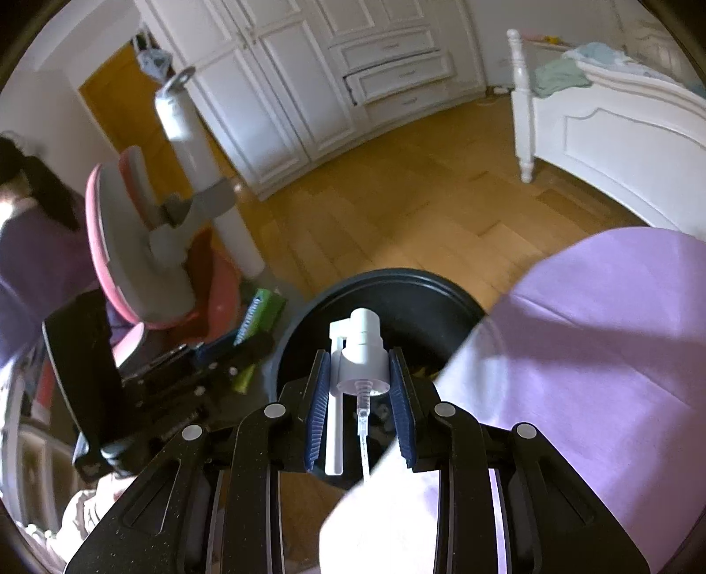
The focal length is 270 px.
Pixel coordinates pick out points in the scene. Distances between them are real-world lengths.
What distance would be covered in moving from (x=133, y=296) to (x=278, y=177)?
1483 mm

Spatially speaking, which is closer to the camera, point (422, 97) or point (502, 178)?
point (502, 178)

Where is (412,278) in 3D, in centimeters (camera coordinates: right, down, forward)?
(7.4, -2.0, 34.4)

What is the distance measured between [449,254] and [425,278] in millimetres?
619

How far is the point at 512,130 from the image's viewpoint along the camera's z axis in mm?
1250

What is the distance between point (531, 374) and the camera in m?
0.136

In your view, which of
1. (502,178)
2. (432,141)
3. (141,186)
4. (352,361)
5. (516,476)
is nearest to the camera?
(516,476)

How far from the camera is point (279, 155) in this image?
1548 mm

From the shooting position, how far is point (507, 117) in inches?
53.79

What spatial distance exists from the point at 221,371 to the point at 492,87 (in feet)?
8.952

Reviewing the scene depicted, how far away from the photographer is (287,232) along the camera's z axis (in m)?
1.327

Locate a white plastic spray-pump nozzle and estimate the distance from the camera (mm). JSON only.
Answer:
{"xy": [361, 348], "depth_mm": 114}

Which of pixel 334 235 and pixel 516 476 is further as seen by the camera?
pixel 334 235

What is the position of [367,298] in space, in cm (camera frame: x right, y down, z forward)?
(1.9, 0.5, 38.4)

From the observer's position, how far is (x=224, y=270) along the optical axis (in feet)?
2.123

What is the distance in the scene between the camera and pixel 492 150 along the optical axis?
1184 millimetres

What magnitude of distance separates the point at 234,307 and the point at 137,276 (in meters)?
0.263

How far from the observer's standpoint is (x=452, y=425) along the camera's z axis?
68 millimetres
